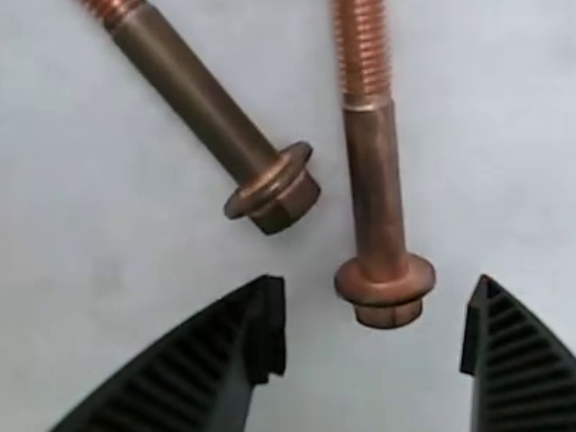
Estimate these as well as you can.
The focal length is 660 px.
(1) Along the viewing direction, how far away is the spot at (41, 47)? (in cm)
Solution: Roughly 13.4 centimetres
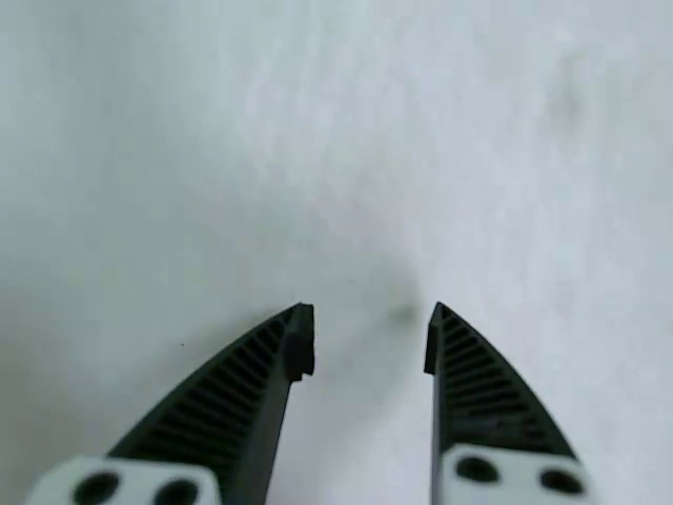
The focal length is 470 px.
(2) Along the viewing direction, how far away is the spot at (300, 305)? (in cm)
Solution: Roughly 12.5 centimetres
